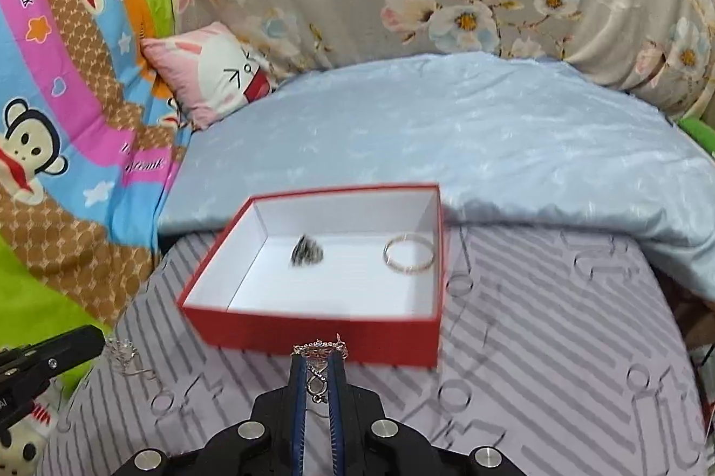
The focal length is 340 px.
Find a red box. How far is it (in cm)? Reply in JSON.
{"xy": [245, 298], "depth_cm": 37.2}
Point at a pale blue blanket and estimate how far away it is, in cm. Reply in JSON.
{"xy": [524, 140], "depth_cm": 42.7}
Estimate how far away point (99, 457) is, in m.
0.254
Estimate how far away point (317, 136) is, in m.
0.576
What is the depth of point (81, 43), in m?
0.458
